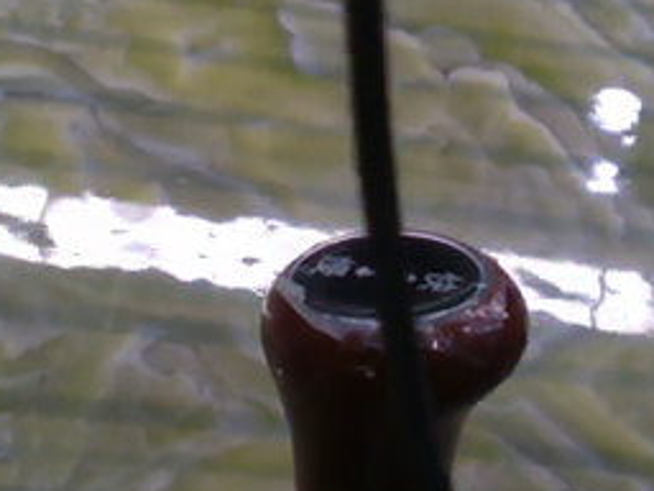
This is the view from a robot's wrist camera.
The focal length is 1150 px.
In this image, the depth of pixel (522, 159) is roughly 55.9 cm.
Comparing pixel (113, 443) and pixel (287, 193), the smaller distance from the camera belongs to pixel (113, 443).
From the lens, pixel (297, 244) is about 51.3 cm away.
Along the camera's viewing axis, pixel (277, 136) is 54.9 cm out.
